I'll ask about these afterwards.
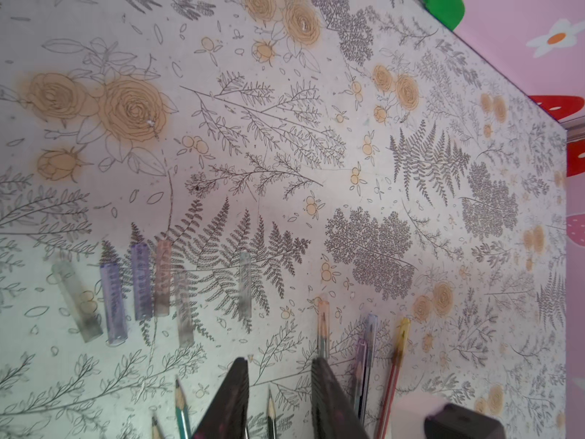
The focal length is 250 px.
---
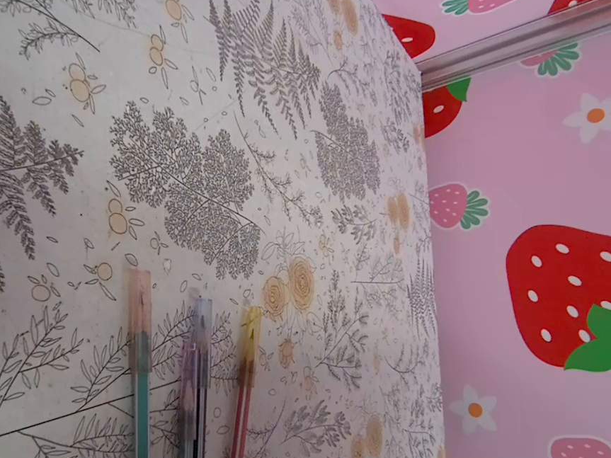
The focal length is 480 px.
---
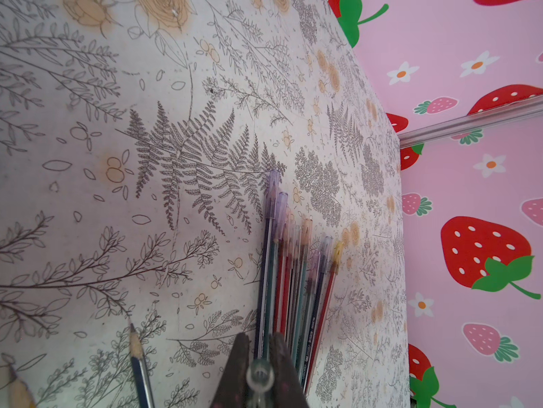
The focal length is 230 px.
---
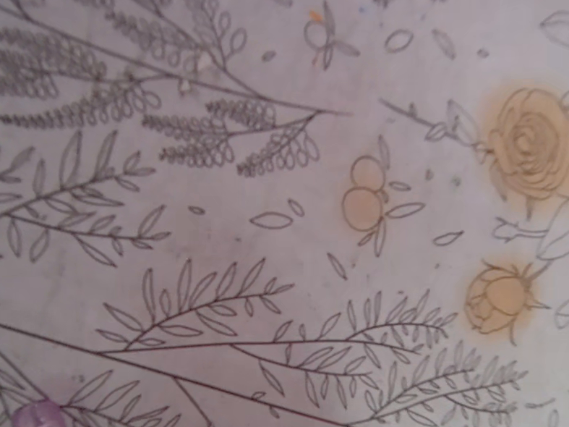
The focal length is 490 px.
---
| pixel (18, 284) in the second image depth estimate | 169 millimeters |
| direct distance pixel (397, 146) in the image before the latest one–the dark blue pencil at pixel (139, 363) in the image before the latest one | 761 millimeters |
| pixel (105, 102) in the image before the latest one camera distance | 124 millimeters |
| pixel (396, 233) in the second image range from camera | 567 millimeters |
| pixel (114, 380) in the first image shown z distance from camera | 147 millimeters |
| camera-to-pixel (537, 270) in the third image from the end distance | 684 millimeters |
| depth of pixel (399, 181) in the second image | 603 millimeters |
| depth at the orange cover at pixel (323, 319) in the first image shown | 222 millimeters |
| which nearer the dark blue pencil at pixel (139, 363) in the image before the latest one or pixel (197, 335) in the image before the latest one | the dark blue pencil at pixel (139, 363) in the image before the latest one |
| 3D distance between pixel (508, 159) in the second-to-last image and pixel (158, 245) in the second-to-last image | 827 millimeters |
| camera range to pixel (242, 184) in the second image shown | 313 millimeters |
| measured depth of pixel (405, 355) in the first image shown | 268 millimeters |
